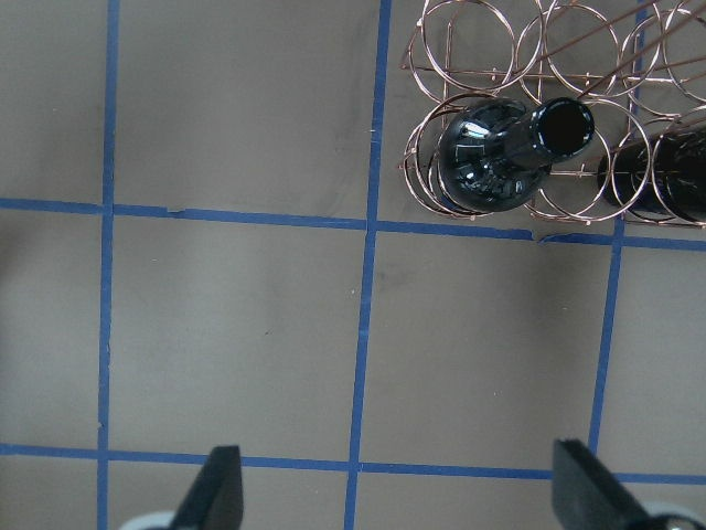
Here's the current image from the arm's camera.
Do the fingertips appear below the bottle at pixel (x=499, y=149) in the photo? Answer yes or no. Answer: Yes.
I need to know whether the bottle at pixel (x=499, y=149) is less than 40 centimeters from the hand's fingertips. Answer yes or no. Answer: Yes.
